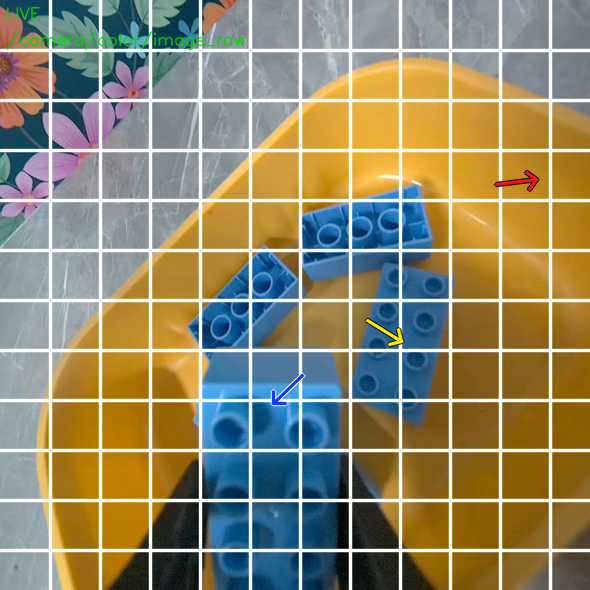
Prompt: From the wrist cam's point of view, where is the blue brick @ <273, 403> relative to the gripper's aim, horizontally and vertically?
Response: right by 3 mm, up by 33 mm

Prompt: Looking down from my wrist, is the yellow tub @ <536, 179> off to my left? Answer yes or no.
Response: no

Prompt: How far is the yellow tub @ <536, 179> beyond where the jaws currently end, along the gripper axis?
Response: 75 mm

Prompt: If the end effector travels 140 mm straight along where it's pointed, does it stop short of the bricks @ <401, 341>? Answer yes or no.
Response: no

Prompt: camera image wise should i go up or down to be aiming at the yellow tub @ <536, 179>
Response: up

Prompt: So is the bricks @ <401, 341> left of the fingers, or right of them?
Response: right

